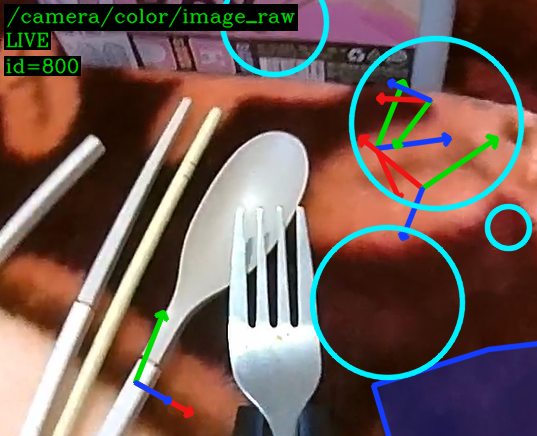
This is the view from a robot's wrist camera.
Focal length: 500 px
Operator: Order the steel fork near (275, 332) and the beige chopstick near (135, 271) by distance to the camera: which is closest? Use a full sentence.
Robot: Of the beige chopstick near (135, 271) and the steel fork near (275, 332), the one nearer the lens is the steel fork.
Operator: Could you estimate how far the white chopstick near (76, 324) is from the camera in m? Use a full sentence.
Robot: The camera's distance to the white chopstick near (76, 324) comes out to 0.136 m.
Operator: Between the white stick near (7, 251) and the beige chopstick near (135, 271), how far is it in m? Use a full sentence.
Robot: As the crow flies, the beige chopstick near (135, 271) to the white stick near (7, 251) is 0.055 m.
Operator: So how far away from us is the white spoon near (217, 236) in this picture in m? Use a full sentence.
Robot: The white spoon near (217, 236) appears at a camera distance of 0.144 m.
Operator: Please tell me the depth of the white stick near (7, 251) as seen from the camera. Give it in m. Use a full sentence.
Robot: The white stick near (7, 251) appears at a camera distance of 0.159 m.
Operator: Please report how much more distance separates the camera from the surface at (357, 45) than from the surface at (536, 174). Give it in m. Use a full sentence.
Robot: From the viewpoint, the surface at (357, 45) is farther than the surface at (536, 174) by approximately 0.027 m.
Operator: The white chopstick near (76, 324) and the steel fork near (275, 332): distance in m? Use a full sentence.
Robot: As the crow flies, the white chopstick near (76, 324) to the steel fork near (275, 332) is 0.060 m.
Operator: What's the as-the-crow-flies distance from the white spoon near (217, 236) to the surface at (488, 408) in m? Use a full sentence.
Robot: The white spoon near (217, 236) and the surface at (488, 408) sit about 0.089 m from each other.
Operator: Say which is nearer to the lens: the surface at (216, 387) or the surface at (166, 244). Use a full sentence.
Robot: Of the surface at (216, 387) and the surface at (166, 244), the camera is closer to the surface at (216, 387).
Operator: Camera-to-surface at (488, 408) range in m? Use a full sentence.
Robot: Seen from the camera, the surface at (488, 408) lies at a depth of 0.112 m.
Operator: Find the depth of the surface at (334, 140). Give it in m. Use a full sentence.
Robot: Measured from the camera, the surface at (334, 140) is 0.170 m away.
